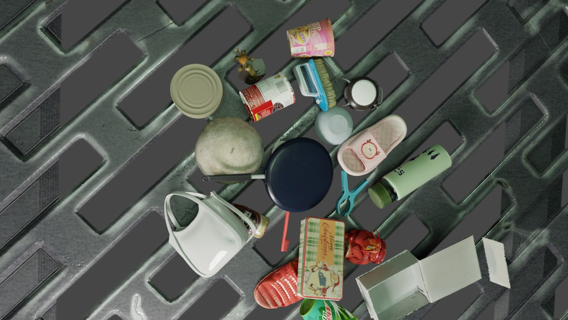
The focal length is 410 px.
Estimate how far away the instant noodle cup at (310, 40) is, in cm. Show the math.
Edges: (287, 38), (334, 38)
True span across the view ≈ 12.0 cm
Span in pixels = 334 - 287 = 47 px
Distance from the camera = focal length · true span / span in pixels = 410 · 12.0 / 47 = 104.7 cm
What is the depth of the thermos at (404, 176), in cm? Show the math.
Edges: (372, 201), (447, 151)
True span across the view ≈ 24.6 cm
Span in pixels = √((447 - 372)² + (201 - 151)²) = 90 px
Distance from the camera = focal length · true span / span in pixels = 410 · 24.6 / 90 = 112.1 cm
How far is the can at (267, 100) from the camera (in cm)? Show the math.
Edges: (245, 107), (291, 84)
True span across the view ≈ 12.9 cm
Span in pixels = √((291 - 245)² + (107 - 84)²) = 51 px
Distance from the camera = focal length · true span / span in pixels = 410 · 12.9 / 51 = 103.7 cm
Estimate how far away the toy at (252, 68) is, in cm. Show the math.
Edges: (245, 50), (245, 83)
True span across the view ≈ 8.4 cm
Span in pixels = 83 - 50 = 33 px
Distance from the camera = focal length · true span / span in pixels = 410 · 8.4 / 33 = 104.4 cm
